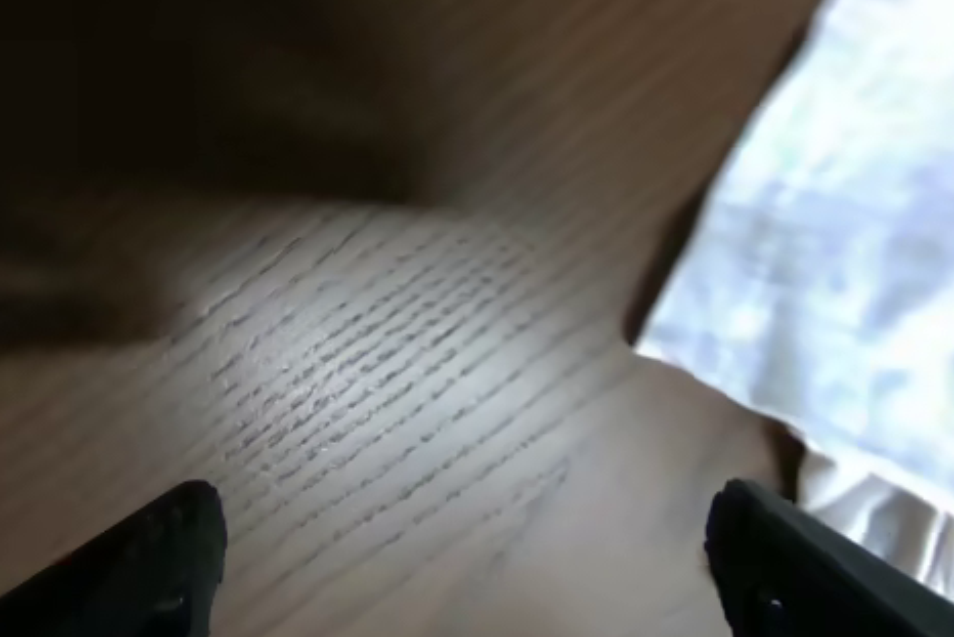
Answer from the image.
so is the white garment at (889, 302) left of the tool tip or what
(A) No
(B) Yes
A
Along the line the hand is pointing, how far ahead of the fingertips does the white garment at (889, 302) lie?
(A) 0.14 metres
(B) 0.10 metres
(C) 0.07 metres
(D) 0.19 metres
C
